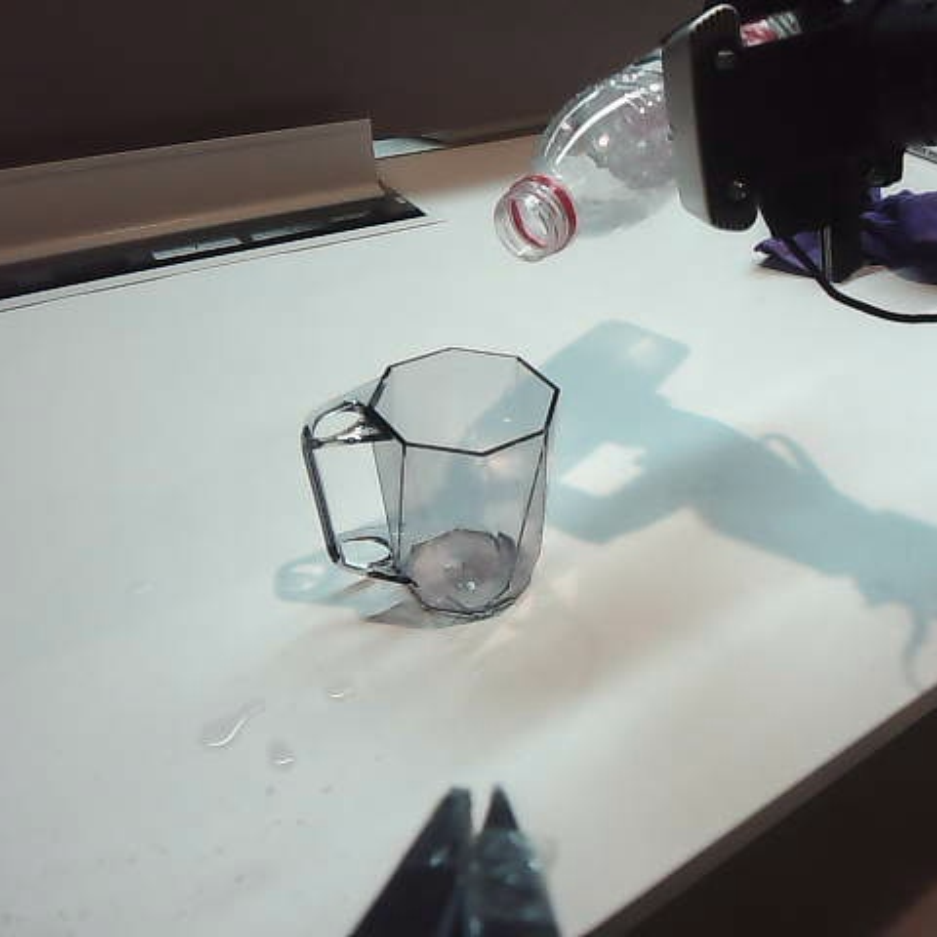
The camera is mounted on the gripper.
Operator: Can you see the smoky-grey mug?
Robot: Yes
